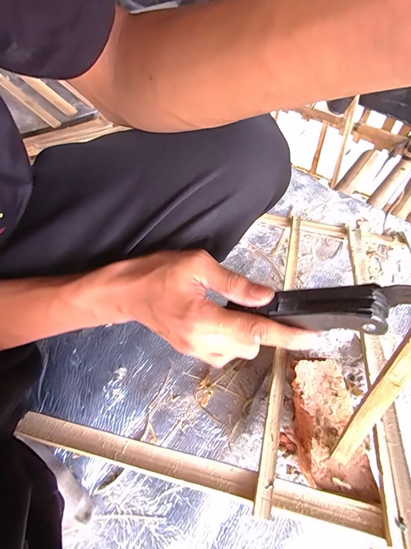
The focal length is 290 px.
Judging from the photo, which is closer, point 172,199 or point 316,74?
point 316,74

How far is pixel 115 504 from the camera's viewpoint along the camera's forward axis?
388 mm

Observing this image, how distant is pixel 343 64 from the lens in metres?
0.125

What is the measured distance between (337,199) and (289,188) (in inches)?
4.39

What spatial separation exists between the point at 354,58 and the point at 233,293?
0.151m

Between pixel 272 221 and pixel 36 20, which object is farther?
pixel 272 221

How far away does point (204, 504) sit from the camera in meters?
0.380

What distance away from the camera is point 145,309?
24.8 centimetres

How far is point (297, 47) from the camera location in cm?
13.2

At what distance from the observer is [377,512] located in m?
0.259

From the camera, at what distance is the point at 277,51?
13.9 cm

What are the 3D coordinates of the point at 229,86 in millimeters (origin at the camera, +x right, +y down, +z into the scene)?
(13, -107, 165)

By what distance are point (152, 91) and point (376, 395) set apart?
276mm

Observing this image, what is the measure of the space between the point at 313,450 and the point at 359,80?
317mm

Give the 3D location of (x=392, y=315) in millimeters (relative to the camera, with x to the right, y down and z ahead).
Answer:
(336, 74, 523)

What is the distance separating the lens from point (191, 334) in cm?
22.3

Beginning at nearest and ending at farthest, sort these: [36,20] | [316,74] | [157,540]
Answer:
[316,74] → [36,20] → [157,540]

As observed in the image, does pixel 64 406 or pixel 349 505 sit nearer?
pixel 349 505

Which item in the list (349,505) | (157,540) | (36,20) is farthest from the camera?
(157,540)

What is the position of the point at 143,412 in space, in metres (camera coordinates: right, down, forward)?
(-0.095, 0.211, 0.444)

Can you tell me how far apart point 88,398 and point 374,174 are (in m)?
1.228

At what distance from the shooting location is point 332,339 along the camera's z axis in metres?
0.403

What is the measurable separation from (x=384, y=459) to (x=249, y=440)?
5.72 inches
